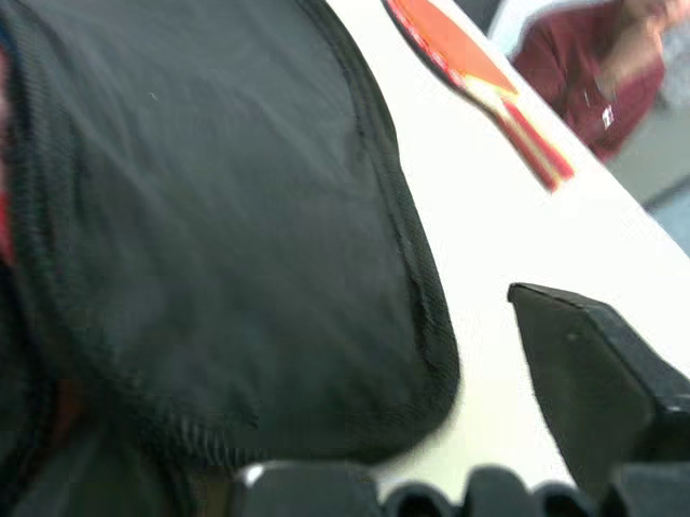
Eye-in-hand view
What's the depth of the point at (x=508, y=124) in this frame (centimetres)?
38.8 cm
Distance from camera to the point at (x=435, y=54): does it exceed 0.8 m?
no
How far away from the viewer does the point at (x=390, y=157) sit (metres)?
0.244 m
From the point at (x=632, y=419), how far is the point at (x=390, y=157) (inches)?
7.8 in
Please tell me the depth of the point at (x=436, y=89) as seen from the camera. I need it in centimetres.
36.5 cm
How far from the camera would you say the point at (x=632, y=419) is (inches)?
2.5 in
